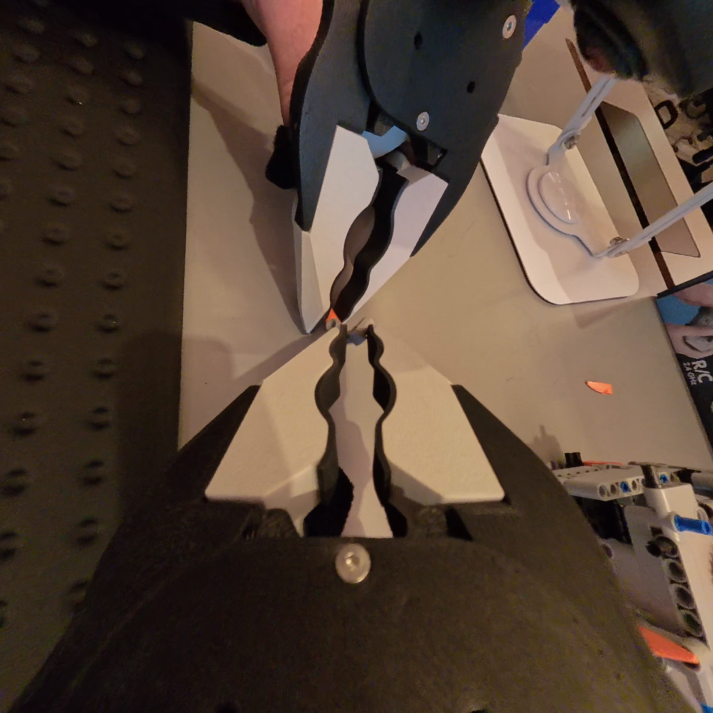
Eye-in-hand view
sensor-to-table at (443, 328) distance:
0.23 m
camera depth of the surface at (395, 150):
0.15 m
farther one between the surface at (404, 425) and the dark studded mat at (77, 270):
The dark studded mat at (77, 270)
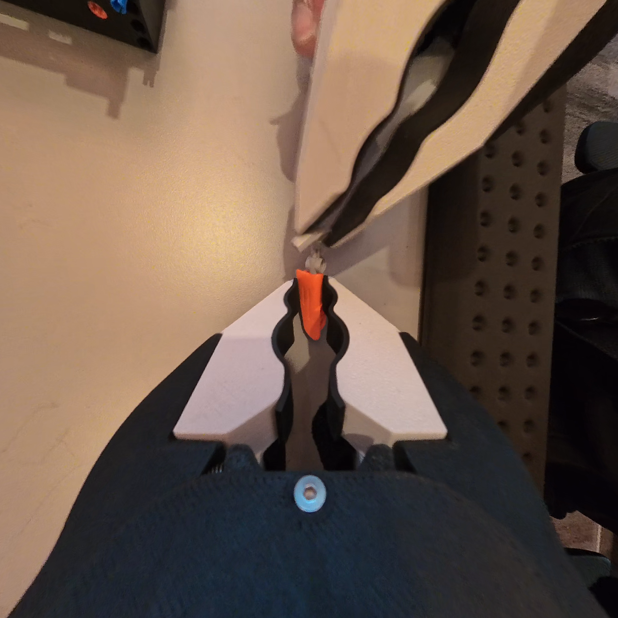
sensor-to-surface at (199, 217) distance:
0.14 m
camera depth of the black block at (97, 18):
0.12 m
